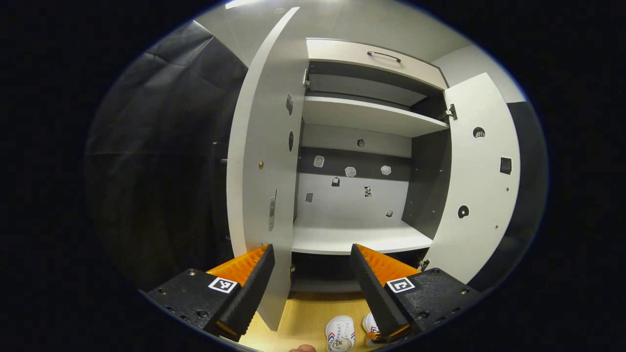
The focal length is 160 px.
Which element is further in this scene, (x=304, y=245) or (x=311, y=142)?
(x=311, y=142)

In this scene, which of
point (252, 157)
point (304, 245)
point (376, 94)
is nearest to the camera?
point (252, 157)

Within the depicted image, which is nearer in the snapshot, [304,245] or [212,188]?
[304,245]

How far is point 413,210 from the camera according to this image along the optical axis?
0.538 m

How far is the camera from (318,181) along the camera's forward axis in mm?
665

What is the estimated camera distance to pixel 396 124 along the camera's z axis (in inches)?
19.68

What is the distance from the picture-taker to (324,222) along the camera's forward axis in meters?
0.592

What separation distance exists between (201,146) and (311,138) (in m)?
0.526

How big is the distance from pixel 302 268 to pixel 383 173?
559 mm

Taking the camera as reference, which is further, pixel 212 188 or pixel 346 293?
pixel 212 188

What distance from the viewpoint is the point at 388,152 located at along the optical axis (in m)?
0.637

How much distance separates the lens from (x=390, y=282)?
0.065 m

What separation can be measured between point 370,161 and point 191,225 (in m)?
0.901

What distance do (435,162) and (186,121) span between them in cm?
101.5

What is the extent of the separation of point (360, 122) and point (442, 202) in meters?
0.446

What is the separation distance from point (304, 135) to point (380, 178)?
0.394 meters

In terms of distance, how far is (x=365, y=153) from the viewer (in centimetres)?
64.4

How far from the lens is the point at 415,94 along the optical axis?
46.3 cm

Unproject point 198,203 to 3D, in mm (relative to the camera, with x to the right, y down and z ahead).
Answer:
(-555, 139, 599)

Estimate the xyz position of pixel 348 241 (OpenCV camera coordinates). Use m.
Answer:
(0.106, 0.217, 0.427)

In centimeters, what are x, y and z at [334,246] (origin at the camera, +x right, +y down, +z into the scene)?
(5.8, 21.5, 38.9)

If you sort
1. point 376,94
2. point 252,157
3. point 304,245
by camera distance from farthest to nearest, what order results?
point 376,94 > point 304,245 > point 252,157

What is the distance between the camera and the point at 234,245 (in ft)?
0.367
